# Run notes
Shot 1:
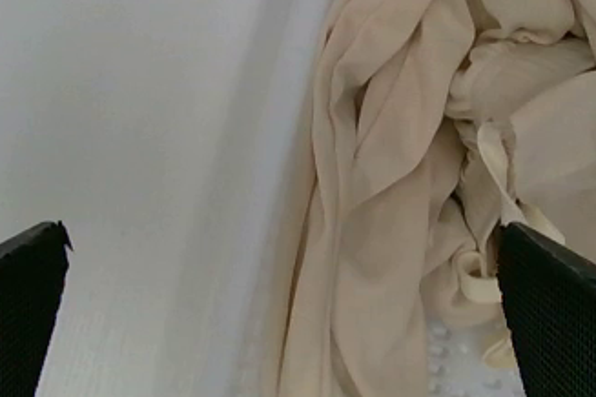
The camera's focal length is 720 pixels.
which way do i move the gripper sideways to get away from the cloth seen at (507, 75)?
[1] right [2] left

[2] left

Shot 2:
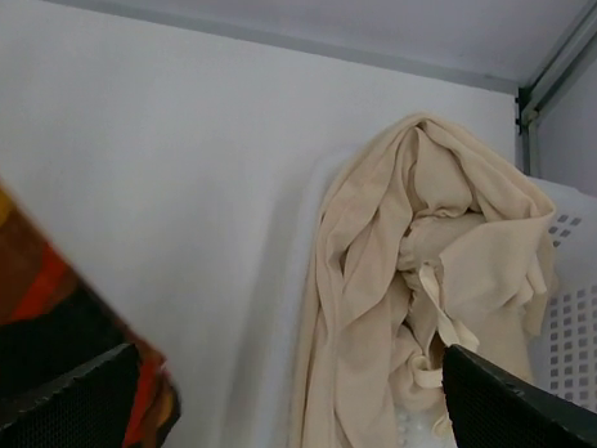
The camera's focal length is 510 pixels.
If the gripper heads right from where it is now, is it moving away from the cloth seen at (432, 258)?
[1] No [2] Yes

[1] No

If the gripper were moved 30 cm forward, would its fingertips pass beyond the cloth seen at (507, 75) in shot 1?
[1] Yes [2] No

[1] Yes

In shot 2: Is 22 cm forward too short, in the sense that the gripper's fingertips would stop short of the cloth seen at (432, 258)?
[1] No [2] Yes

[1] No

